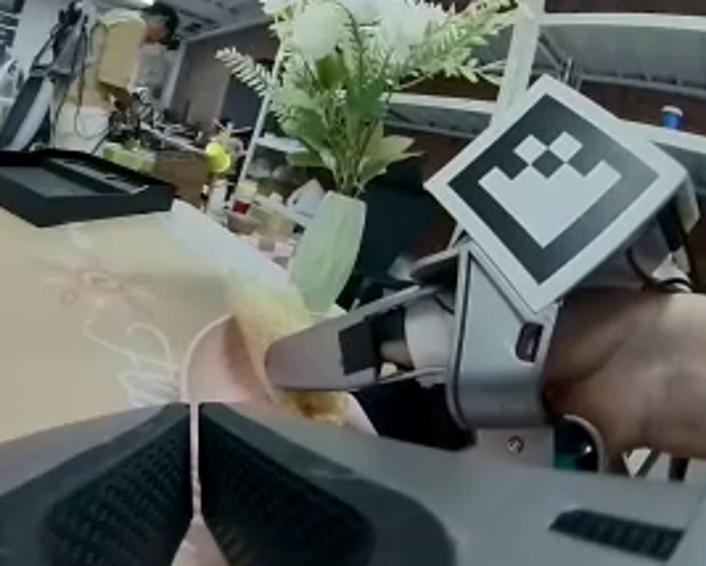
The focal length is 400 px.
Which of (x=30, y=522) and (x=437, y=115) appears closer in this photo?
(x=30, y=522)

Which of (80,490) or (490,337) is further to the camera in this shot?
(490,337)

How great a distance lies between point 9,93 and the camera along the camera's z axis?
2.45 meters

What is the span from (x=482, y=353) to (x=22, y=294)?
26.5cm

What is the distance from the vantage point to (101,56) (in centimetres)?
132.9

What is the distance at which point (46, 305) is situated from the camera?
0.21 metres

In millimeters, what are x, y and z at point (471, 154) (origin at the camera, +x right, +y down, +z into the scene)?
(46, -45, 151)

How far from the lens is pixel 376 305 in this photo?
172mm

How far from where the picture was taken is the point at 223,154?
1126 mm

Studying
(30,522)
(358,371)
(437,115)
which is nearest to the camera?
(30,522)

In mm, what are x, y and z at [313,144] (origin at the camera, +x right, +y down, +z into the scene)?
(-30, -120, 341)

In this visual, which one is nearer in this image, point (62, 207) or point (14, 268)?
point (14, 268)

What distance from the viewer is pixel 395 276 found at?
1810mm

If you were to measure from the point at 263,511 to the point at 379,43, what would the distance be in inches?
11.00

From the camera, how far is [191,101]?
13.361ft

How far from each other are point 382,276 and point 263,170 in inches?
71.99

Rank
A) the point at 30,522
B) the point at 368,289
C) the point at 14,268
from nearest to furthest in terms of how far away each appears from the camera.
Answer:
the point at 30,522 → the point at 14,268 → the point at 368,289

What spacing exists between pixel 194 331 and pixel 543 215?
23.6 centimetres

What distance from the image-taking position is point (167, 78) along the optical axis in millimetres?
3928

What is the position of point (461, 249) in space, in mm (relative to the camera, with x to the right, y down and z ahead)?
(37, -11, 143)

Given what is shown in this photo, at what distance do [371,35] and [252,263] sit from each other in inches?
12.93

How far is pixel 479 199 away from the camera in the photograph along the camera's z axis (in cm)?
14.5

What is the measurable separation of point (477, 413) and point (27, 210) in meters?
0.41
